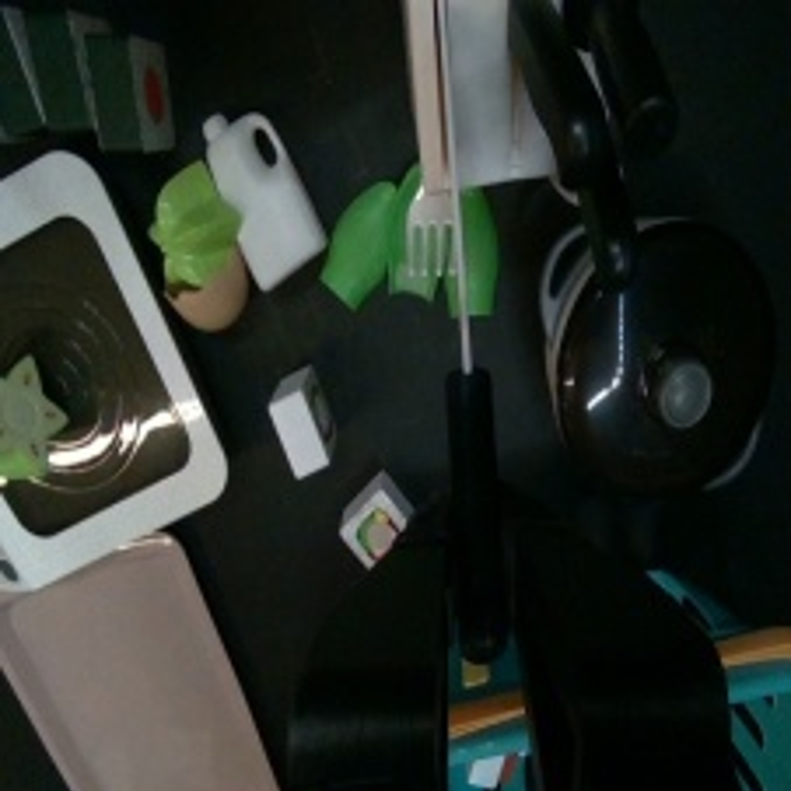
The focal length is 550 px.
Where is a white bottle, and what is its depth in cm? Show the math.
Position in the image: (281, 232)
Edges: (235, 206), (300, 180)
Size in the image = √((300 - 235)² + (206 - 180)²) = 70 px
True size ≈ 3.4 cm
Depth = focal length × true size / size in the image = 550 × 3.4 / 70 = 26.7 cm
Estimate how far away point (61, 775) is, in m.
0.411
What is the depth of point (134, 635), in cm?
37.6
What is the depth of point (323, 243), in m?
0.288
